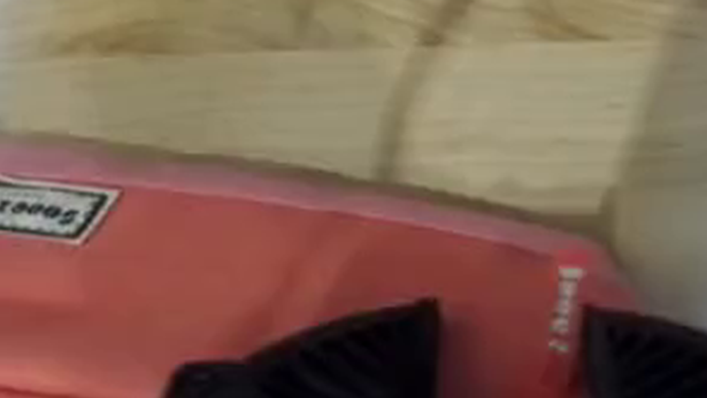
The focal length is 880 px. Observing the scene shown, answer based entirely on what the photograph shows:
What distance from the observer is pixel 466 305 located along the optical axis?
0.21m

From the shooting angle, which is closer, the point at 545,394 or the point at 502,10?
the point at 545,394

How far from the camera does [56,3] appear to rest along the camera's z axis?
0.939ft

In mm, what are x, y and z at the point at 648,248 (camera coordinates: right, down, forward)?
(87, 14, 251)

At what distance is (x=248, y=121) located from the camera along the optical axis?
276 millimetres

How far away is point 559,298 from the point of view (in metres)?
0.21

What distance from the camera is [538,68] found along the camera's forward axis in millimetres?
251

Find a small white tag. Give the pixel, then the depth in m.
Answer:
(34, 207), 0.248 m

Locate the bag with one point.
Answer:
(204,317)

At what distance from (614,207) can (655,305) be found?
33 millimetres

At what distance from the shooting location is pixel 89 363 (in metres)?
0.21

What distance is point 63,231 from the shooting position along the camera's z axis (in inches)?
9.56

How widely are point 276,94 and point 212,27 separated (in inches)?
1.07

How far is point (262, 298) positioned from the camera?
8.62 inches

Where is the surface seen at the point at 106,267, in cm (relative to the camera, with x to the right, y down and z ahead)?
(-6.1, 1.8, 23.4)

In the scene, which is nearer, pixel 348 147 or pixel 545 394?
pixel 545 394

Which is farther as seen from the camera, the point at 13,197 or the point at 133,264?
the point at 13,197

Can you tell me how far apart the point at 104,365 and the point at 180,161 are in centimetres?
8.6
